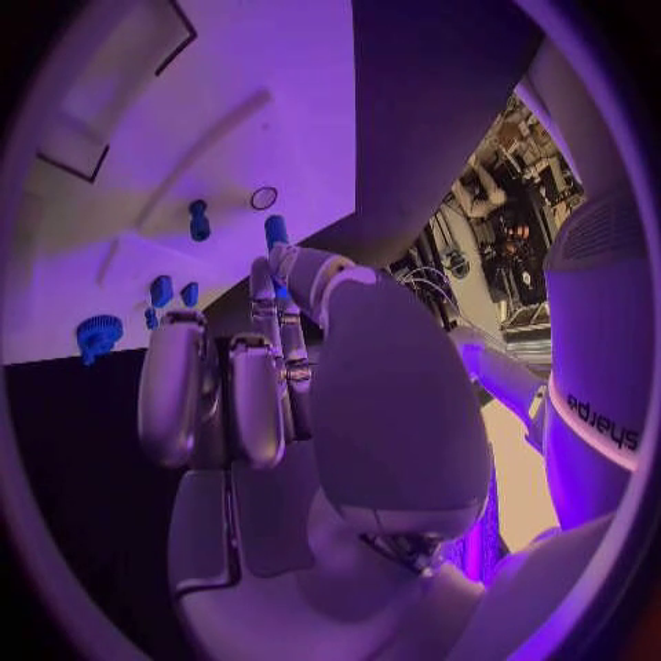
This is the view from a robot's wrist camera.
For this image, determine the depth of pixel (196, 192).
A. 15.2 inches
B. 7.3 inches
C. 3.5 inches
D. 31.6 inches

C

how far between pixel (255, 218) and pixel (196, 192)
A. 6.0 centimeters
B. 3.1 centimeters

A

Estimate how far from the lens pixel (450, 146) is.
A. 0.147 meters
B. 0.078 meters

A

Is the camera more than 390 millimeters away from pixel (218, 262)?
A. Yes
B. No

B

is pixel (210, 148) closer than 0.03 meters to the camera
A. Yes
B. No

B

